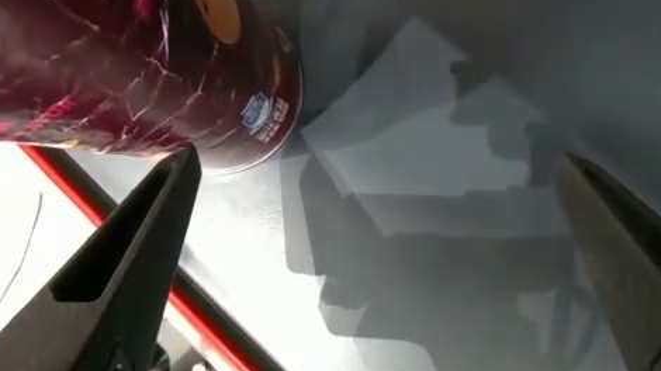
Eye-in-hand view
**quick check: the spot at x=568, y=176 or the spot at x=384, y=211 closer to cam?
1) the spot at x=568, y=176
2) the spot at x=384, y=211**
1

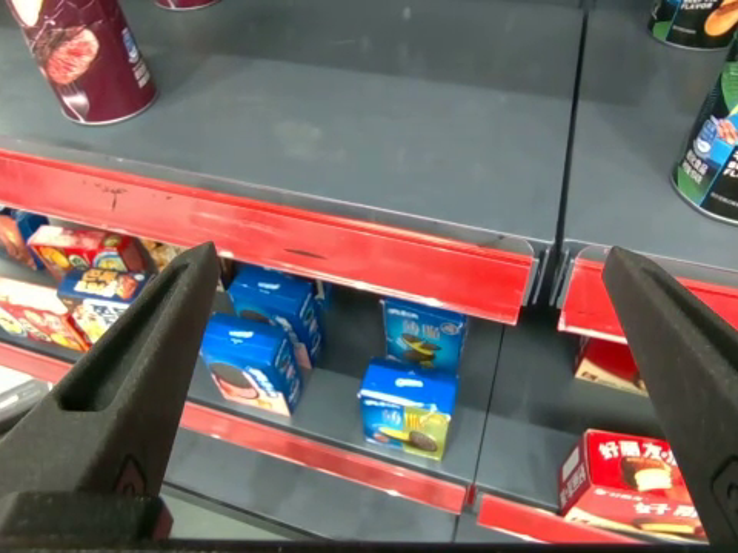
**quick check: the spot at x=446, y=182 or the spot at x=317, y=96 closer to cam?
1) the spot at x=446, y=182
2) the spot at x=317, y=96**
1

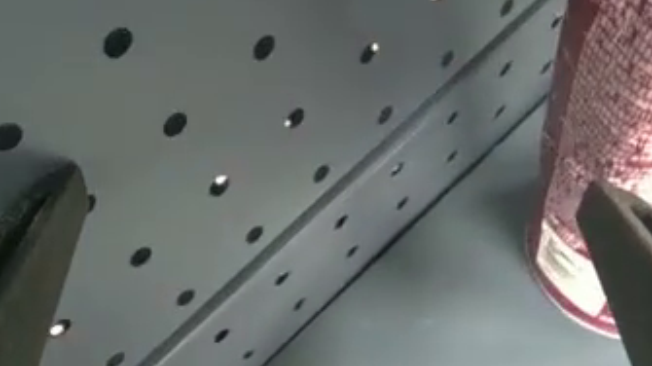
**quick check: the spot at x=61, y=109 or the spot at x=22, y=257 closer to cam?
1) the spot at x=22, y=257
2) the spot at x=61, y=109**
1

